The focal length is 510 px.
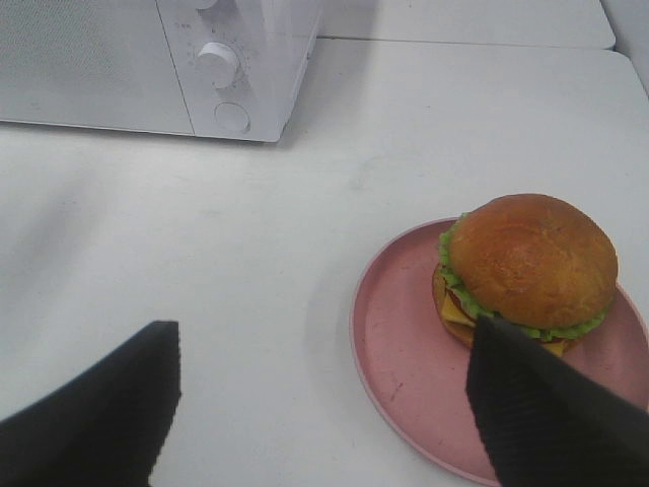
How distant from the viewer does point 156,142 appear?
22.38 inches

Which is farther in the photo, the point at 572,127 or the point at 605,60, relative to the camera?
the point at 605,60

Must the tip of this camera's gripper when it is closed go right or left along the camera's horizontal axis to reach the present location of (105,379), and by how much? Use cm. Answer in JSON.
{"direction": "left", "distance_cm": 3.7}

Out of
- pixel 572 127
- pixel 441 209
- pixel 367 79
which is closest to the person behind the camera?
pixel 441 209

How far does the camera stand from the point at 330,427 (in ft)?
1.159

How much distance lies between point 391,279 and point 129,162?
1.033 ft

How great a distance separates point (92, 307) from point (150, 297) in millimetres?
47

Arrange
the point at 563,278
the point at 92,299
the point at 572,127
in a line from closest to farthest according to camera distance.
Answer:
the point at 563,278 < the point at 92,299 < the point at 572,127

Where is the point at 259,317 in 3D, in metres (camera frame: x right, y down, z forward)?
(-0.054, 0.077, 0.414)

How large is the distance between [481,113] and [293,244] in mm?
282

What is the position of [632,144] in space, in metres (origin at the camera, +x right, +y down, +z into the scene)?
(0.327, -0.083, 0.542)

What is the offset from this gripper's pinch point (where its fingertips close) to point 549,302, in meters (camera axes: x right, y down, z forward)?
(0.140, 0.019, 0.198)

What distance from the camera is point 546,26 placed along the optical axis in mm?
708

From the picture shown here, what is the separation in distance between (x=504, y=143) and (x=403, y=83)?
0.502 feet

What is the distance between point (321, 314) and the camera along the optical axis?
41.4cm

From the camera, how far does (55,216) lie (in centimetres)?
49.7

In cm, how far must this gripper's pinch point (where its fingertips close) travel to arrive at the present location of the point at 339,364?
27.5

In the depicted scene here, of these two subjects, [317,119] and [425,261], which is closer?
[425,261]

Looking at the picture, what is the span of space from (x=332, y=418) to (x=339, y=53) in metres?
0.489

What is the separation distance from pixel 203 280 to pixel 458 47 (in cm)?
47.1

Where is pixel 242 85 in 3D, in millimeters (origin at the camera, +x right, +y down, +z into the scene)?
(-79, -132, 487)

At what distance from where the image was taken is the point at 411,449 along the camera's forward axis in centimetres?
34.2

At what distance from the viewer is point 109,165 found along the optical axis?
54.4 cm

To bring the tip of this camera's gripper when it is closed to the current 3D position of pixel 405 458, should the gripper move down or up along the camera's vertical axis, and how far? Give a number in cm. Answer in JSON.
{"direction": "down", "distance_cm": 12.5}

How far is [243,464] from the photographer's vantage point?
34.0 centimetres

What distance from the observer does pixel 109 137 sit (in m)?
0.576
